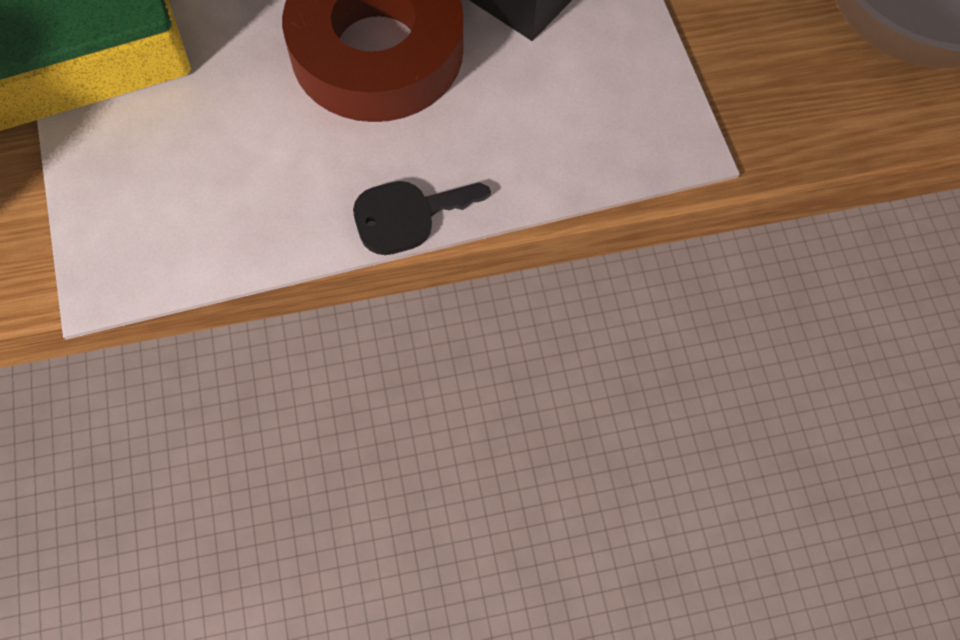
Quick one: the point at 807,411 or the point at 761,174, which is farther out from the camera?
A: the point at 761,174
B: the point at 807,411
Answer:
B
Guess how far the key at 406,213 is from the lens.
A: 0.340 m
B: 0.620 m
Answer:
A
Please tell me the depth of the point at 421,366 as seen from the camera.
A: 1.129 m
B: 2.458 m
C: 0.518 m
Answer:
A
